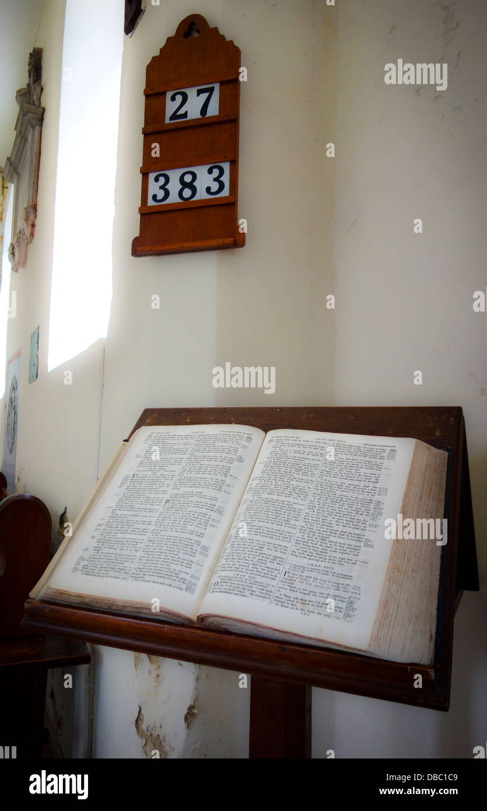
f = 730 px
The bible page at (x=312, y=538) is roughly 22.6 cm across.
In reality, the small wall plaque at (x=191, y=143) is 22.6 cm wide.
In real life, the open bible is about 54.3 cm long.
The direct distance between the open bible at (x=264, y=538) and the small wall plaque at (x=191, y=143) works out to 108.6 cm.
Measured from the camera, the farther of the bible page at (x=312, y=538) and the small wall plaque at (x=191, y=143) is the small wall plaque.
